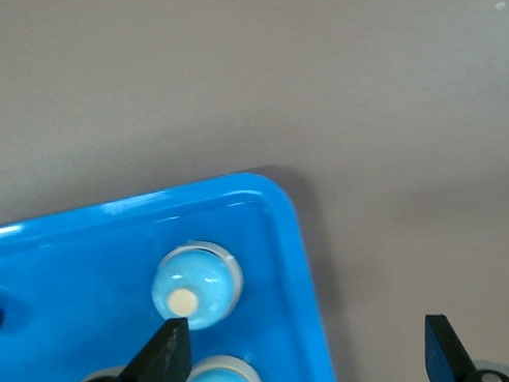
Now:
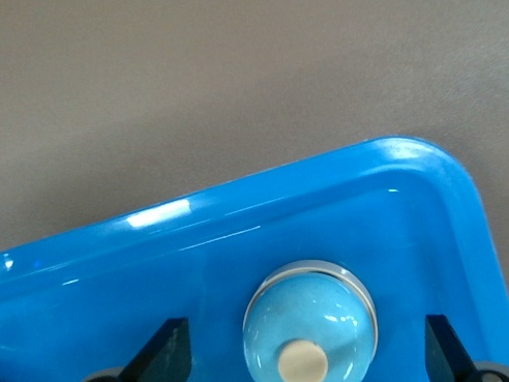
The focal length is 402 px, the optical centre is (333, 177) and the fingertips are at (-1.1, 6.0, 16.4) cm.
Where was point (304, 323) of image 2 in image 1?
[186, 280]
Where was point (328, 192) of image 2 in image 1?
[208, 202]
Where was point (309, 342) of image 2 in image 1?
[188, 290]
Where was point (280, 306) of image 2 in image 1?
[175, 269]
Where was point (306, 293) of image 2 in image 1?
[191, 263]
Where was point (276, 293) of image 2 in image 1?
[175, 260]
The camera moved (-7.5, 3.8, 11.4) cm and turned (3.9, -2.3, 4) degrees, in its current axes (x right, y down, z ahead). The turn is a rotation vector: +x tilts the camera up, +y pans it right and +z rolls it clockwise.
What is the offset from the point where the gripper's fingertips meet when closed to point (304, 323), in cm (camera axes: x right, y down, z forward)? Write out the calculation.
Match in image 1: (186, 280)
Lens distortion: small
With the camera's turn undone = (186, 280) rotated by (-3.9, 2.3, -4) degrees = (210, 318)
Disparity in x = 210 − 304 = -94 px
Pixels from centre = 210 − 333 = -123 px
Depth = (focal length × move right − pixels from centre × move ahead) / disparity = (402 × (-7.5) − (-123) × 11.4) / (-94) = (-3015 − (-1402.2)) / (-94) = -1612.8 / (-94) = 17.2 cm
Right of the camera = (x − centre x) × depth / focal length = (304 − 333) × 17.2 / 402 = -1.2 cm
Down from the camera = (y − centre y) × depth / focal length = (323 − 177) × 17.2 / 402 = 6.2 cm
From the fingertips = (right, down, depth) − fingertips = (-1.2, 6.2, 17.2) − (-1.1, 6.0, 16.4) = (-0.1, 0.2, 0.8) cm
Between the fingers? maybe
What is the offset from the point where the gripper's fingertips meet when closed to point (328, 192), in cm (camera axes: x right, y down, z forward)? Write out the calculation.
Match in image 1: (208, 202)
Lens distortion: small
With the camera's turn undone = (208, 202) rotated by (-3.9, 2.3, -4) degrees = (228, 237)
Disparity in x = 228 − 328 = -100 px
Pixels from centre = 228 − 333 = -105 px
Depth = (focal length × move right − pixels from centre × move ahead) / disparity = (402 × (-7.5) − (-105) × 11.4) / (-100) = (-3015 − (-1197)) / (-100) = -1818 / (-100) = 18.2 cm
Right of the camera = (x − centre x) × depth / focal length = (328 − 333) × 18.2 / 402 = -0.2 cm
Down from the camera = (y − centre y) × depth / focal length = (192 − 177) × 18.2 / 402 = 0.7 cm
From the fingertips = (right, down, depth) − fingertips = (-0.2, 0.7, 18.2) − (-1.1, 6.0, 16.4) = (0.9, -5.3, 1.8) cm
Between the fingers? no
